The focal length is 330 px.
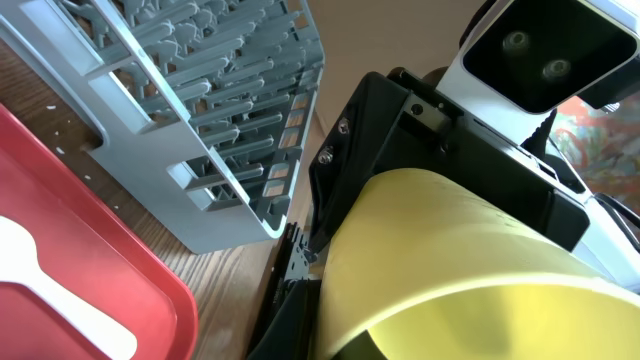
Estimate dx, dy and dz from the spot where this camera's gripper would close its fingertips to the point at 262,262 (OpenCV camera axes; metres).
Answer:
(-0.086, 0.089, 0.394)

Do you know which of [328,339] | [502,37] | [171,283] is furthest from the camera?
[171,283]

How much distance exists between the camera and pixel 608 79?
4.57 inches

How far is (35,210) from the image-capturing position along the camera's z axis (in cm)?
22.2

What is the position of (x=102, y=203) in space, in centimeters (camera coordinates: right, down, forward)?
(-17.1, 1.8, 25.3)

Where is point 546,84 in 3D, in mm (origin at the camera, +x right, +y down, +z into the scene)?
(89, -38, 126)

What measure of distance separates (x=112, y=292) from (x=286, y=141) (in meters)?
0.279

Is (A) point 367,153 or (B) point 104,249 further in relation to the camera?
(B) point 104,249

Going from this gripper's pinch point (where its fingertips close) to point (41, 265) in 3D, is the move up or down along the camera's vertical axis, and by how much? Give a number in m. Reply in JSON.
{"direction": "down", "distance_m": 0.024}

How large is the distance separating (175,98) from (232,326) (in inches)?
11.39

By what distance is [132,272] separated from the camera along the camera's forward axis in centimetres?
28.2

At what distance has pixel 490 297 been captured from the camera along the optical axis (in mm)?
99

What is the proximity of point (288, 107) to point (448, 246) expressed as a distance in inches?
19.30

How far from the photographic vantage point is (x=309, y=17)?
23.83 inches

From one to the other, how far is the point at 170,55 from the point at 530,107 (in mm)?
358

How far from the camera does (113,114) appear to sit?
233 millimetres

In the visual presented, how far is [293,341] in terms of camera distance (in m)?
0.060

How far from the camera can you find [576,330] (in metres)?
0.081

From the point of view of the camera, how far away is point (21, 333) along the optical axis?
204mm

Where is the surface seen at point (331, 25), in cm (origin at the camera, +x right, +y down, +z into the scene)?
(2.6, -35.6, 74.0)

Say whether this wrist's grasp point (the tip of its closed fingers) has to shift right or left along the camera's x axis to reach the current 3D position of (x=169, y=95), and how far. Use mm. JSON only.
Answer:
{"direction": "left", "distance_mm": 105}

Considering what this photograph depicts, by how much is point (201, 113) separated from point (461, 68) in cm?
31.7

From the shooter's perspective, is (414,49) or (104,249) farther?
(414,49)

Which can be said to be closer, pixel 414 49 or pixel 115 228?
pixel 115 228

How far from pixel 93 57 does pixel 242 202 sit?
0.154 metres

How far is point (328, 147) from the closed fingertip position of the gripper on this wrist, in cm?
7.9

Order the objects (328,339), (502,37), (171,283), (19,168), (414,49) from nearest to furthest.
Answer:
1. (328,339)
2. (502,37)
3. (19,168)
4. (171,283)
5. (414,49)
